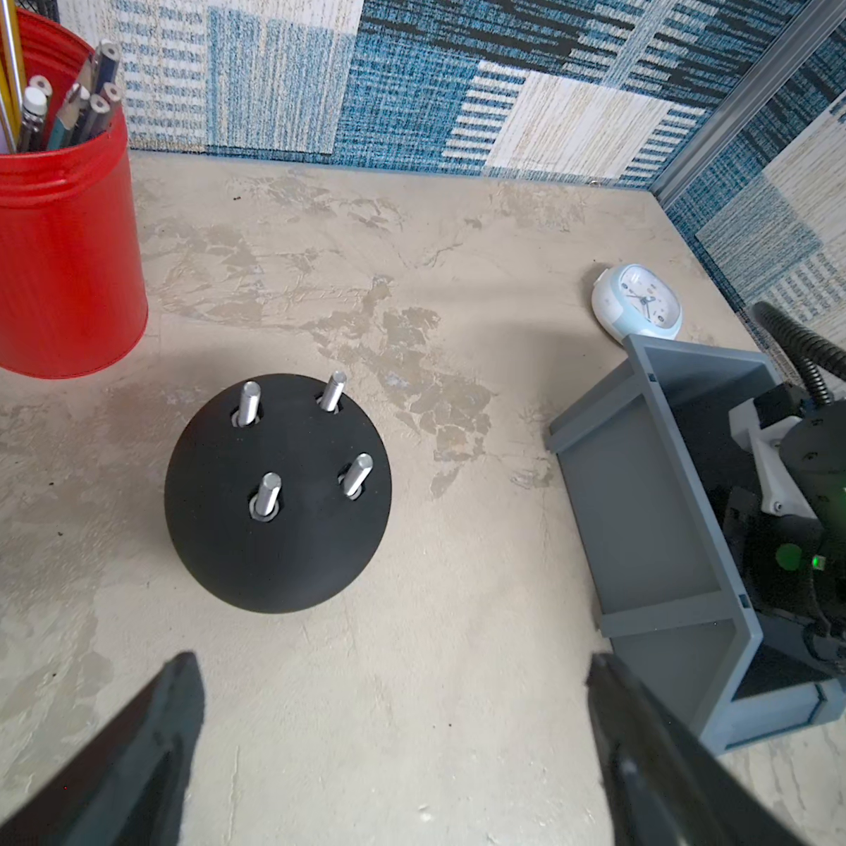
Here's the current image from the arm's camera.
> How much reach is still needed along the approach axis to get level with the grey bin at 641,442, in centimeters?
22.7
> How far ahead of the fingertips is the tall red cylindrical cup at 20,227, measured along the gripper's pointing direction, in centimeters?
16.4
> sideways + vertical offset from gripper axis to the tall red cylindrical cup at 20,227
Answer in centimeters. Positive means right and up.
[-17.1, 6.1]
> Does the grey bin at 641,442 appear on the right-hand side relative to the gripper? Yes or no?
yes
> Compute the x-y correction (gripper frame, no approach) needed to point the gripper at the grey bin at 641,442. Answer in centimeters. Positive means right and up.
[17.1, -8.2]
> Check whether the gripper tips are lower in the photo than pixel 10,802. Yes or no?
no
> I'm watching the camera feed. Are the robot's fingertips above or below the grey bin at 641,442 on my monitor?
below
